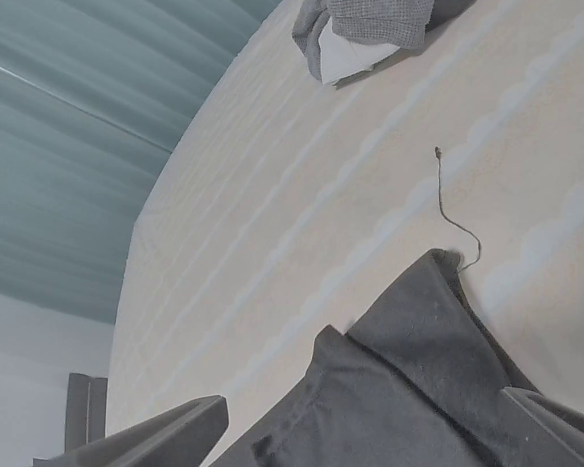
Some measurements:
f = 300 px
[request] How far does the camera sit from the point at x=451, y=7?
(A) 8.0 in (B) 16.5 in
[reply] A
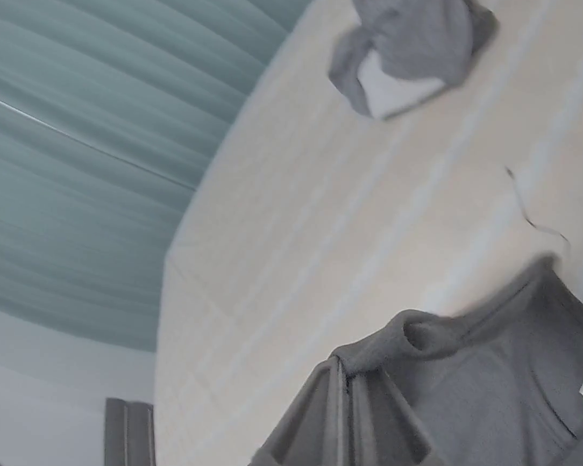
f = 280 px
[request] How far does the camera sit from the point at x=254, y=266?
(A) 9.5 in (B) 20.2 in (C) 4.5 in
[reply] B
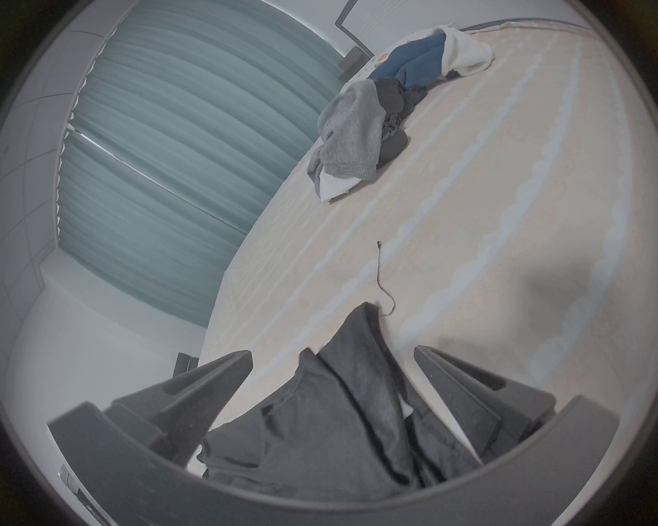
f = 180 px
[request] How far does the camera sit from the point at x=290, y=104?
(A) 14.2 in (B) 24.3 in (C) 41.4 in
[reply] C
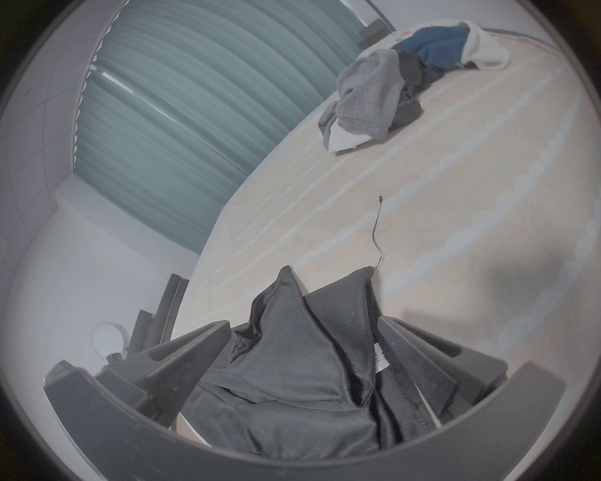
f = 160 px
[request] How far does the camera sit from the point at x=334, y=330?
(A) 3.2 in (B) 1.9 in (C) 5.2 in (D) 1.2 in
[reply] C
